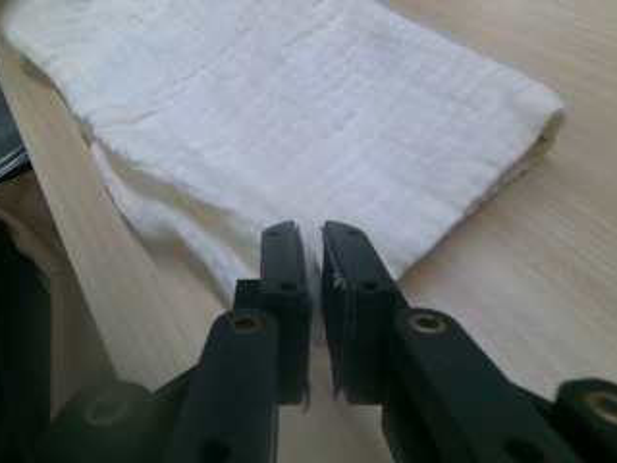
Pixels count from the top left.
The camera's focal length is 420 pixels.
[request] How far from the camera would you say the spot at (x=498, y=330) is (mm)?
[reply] 125 millimetres
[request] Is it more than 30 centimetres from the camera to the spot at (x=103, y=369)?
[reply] no
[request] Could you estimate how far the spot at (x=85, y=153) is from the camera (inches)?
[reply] 8 inches
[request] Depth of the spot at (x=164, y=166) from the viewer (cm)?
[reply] 16 centimetres
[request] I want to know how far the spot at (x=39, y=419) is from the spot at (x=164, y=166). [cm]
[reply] 15 centimetres
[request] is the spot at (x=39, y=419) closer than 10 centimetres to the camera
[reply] no
